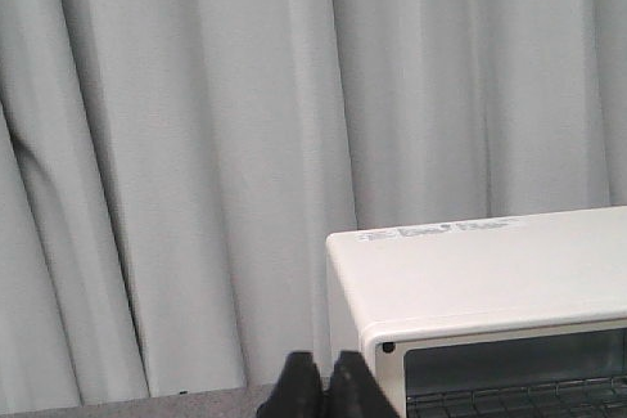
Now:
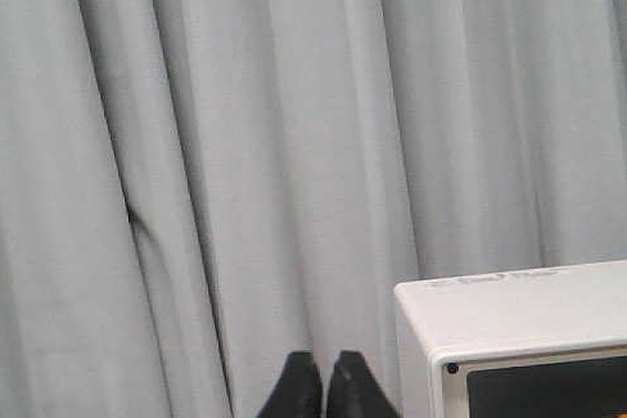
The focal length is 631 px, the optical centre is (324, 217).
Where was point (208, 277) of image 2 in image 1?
[113, 217]
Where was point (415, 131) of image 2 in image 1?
[356, 54]
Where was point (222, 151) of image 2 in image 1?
[126, 69]
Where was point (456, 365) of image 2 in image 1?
[393, 344]
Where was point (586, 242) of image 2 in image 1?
[536, 185]
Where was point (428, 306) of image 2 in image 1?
[364, 266]
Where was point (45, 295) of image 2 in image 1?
out of view
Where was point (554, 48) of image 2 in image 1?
out of view
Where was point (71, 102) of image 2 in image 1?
out of view
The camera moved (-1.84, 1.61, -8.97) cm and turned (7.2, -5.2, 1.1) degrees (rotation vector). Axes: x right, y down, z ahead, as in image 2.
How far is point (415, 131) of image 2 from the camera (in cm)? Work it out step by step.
In image 1: (356, 54)
Lens distortion: small
Corrected for the turn = (356, 54) rotated by (-7.2, 5.2, -1.1) degrees = (410, 134)
Disparity in x = 410 − 415 = -5 px, too small to triangulate
Estimated depth ≈ 76.4 cm
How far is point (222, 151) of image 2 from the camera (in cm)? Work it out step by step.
In image 1: (126, 69)
Lens distortion: small
Corrected for the turn = (126, 69) rotated by (-7.2, 5.2, -1.1) degrees = (189, 156)
Disparity in x = 189 − 222 = -33 px
Pixels from centre = 189 − 324 = -135 px
Depth = (focal length × move right − pixels from centre × move ahead) ÷ disparity = (631 × (-1.84) − (-135) × (-8.97)) ÷ (-33) = (-1161.04 − 1210.95) ÷ (-33) = -2371.99 ÷ (-33) = 71.9 cm
